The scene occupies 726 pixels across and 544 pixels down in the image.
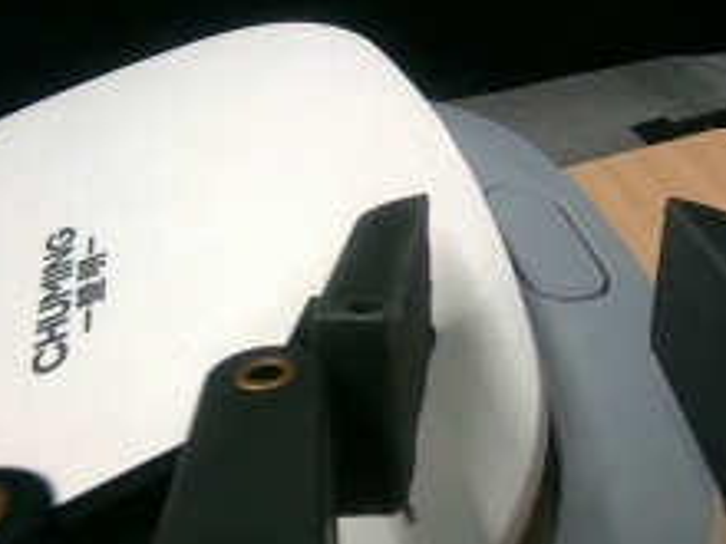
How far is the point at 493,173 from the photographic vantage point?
18.0 cm

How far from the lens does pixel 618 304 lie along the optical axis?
14.7 cm

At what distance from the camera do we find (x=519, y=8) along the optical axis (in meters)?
1.320

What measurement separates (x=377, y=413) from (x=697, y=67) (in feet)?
6.142

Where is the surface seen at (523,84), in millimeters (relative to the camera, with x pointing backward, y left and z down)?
(-1446, -334, -392)

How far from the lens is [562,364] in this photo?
13.0cm

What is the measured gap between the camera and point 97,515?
0.067m

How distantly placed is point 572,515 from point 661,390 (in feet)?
0.118

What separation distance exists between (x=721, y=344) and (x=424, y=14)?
51.06 inches

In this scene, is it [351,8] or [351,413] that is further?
[351,8]

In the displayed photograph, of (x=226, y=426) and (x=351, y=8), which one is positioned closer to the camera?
(x=226, y=426)

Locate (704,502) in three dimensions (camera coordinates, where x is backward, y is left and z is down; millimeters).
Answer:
(-119, -59, 40)

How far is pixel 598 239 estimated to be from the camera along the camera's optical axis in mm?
162

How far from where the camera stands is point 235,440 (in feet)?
0.212

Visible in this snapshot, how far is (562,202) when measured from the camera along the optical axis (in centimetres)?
17.2

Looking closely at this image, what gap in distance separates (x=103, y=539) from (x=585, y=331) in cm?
10.0

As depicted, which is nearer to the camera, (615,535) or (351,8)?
(615,535)
